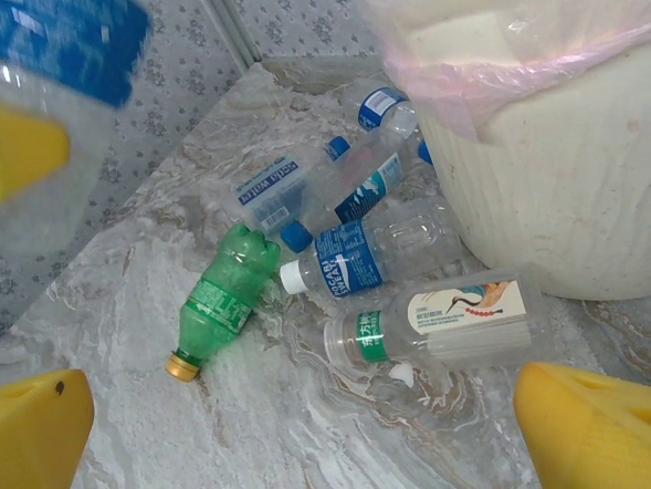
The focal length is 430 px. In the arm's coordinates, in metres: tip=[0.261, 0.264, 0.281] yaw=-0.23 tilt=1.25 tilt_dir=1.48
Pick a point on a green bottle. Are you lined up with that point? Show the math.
Green bottle: pixel (214, 312)
Going straight down, the gripper lands: below the picture
Gap right in the picture: about -0.173 m
Gap up in the picture: about 0.186 m
Picture right, in the arm's axes = (cos(yaw), sin(yaw)) = (cos(-0.23), sin(-0.23)) = (0.974, -0.228)
Picture up, in the arm's axes = (-sin(yaw), cos(yaw)) = (0.228, 0.974)
Move = gap right * picture right + gap up * picture up = -0.173 * (0.974, -0.228) + 0.186 * (0.228, 0.974) = (-0.126, 0.221) m
New position = tip + move = (0.261, 0.264) + (-0.126, 0.221) = (0.135, 0.485) m
Length of the move = sqrt((-0.126)^2 + 0.221^2) = 0.254 m
Lined up (within 0.02 m)? 0.254 >= 0.02, so no
